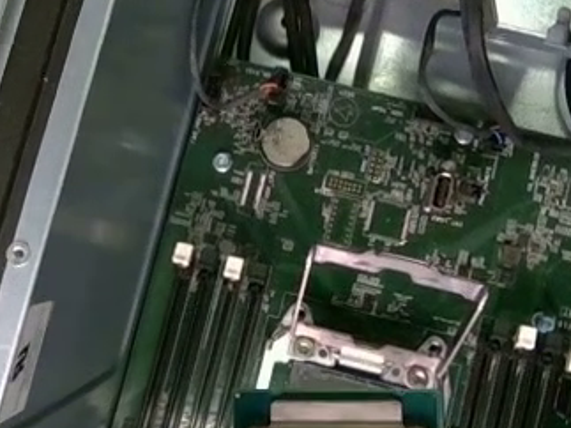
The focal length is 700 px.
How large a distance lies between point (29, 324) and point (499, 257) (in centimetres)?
18.7

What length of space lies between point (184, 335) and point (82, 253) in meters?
0.095

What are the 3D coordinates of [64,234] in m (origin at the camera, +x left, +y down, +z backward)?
(0.058, 0.005, -0.183)

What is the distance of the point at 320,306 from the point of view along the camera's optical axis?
288 millimetres

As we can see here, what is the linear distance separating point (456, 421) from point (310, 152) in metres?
0.122

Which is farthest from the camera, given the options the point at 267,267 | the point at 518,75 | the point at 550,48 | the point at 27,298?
the point at 518,75

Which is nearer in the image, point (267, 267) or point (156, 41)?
point (156, 41)

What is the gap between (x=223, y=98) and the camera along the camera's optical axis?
0.293m

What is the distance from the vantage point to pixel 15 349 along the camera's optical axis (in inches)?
5.63

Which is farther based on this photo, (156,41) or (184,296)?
(184,296)

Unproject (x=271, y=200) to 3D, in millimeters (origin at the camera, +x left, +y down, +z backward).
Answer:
(6, -6, -291)

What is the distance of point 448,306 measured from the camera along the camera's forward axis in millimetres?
286

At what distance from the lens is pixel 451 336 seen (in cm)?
28.6

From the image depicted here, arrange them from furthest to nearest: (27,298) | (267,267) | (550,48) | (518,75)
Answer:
(518,75), (267,267), (550,48), (27,298)

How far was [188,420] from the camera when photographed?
286 mm

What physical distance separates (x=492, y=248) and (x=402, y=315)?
1.80 inches

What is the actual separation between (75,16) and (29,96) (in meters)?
0.019

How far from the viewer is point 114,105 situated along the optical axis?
0.196m

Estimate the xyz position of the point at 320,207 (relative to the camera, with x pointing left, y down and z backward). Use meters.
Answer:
(-0.015, -0.003, -0.290)

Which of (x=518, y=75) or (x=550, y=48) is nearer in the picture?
(x=550, y=48)

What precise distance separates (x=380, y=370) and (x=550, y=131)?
0.126m

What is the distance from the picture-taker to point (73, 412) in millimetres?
235

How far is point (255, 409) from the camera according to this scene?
15.7 centimetres
